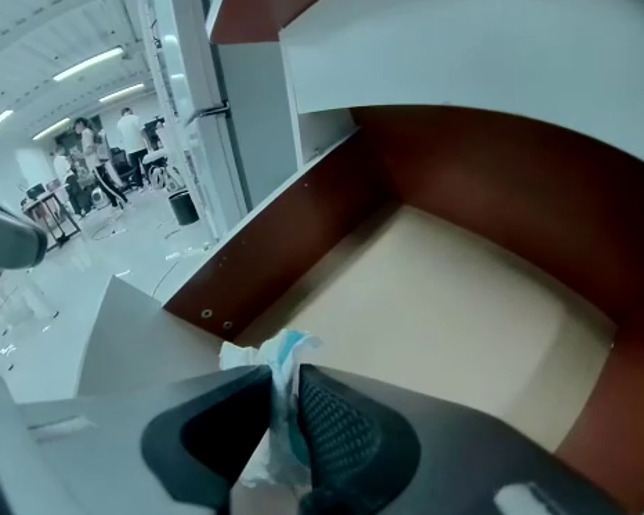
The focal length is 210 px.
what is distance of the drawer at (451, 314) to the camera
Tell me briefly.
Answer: From the viewpoint of this photo, the drawer at (451, 314) is 15.8 cm away.
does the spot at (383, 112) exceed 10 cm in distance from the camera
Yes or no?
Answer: yes
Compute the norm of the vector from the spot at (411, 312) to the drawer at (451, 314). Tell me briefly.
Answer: Between the spot at (411, 312) and the drawer at (451, 314), the distance is 3.3 cm.
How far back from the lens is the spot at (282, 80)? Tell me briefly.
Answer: The camera is separated from the spot at (282, 80) by 30.6 cm.
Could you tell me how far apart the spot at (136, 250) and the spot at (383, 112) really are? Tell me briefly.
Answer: The distance separating the spot at (136, 250) and the spot at (383, 112) is roughly 183.2 cm.
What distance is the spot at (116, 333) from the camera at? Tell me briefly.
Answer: The spot at (116, 333) sits 9.8 cm from the camera.
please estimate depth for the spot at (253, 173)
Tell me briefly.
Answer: The spot at (253, 173) sits 35.8 cm from the camera.
